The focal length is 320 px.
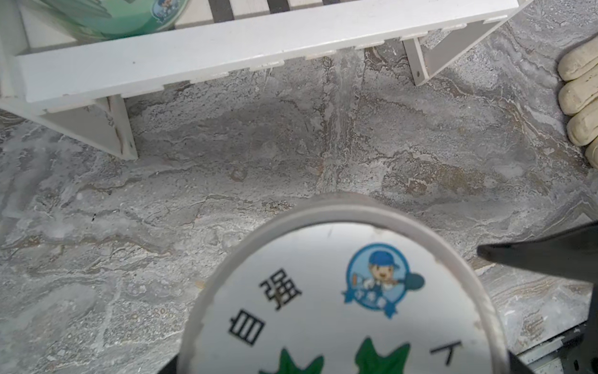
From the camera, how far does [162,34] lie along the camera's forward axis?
16.3cm

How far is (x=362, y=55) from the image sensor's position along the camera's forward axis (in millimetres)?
326

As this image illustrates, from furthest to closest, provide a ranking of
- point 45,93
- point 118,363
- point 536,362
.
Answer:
1. point 536,362
2. point 118,363
3. point 45,93

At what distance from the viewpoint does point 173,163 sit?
0.298 metres

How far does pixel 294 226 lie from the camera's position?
0.265 ft

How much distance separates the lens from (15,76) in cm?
15.2

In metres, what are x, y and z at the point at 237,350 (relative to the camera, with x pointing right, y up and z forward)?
(-0.014, -0.037, 0.081)

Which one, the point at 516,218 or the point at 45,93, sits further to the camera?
the point at 516,218

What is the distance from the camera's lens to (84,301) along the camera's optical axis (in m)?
0.282

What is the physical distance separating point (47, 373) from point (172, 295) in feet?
0.322

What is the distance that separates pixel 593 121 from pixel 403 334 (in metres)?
0.430

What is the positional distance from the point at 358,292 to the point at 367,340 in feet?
0.036

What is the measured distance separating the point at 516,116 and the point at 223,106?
0.322 m

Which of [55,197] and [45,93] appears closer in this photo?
[45,93]

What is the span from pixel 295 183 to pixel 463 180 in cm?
18.2

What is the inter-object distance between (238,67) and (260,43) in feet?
0.053

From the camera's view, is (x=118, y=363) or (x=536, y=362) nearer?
(x=118, y=363)

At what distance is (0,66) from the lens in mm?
150

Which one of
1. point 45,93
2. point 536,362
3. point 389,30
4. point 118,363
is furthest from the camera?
point 536,362

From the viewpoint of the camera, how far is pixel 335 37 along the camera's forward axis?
173 mm

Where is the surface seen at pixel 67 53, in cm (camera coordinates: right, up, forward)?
(-9.9, 5.5, 15.7)

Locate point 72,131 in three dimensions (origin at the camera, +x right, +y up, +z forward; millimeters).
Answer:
(-125, 29, 202)

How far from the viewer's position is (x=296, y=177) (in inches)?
12.15
